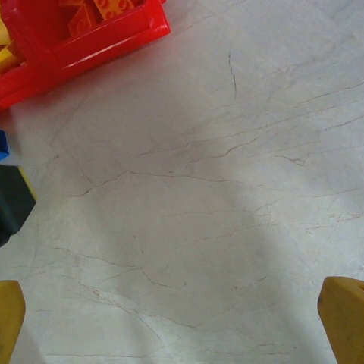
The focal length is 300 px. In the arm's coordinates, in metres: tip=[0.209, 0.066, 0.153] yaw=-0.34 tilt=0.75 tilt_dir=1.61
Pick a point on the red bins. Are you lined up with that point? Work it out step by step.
Red bins: pixel (119, 36)
Going straight down, the gripper lands at: (231, 269)
Offset right in the picture ≈ -0.079 m
Offset up in the picture ≈ 0.194 m
Picture right, in the arm's axes = (cos(yaw), sin(yaw)) = (cos(-0.34), sin(-0.34)) = (0.943, -0.333)
Picture up, in the arm's axes = (-sin(yaw), cos(yaw)) = (0.333, 0.943)
Move = offset right × picture right + offset up × picture up = -0.079 × (0.943, -0.333) + 0.194 × (0.333, 0.943) = (-0.010, 0.209) m
Target = tip + move = (0.209, 0.066) + (-0.010, 0.209) = (0.199, 0.275) m
Length of the move = √((-0.010)² + 0.209²) = 0.209 m
Lined up (within 0.02 m)? 0.209 ≥ 0.02, so no
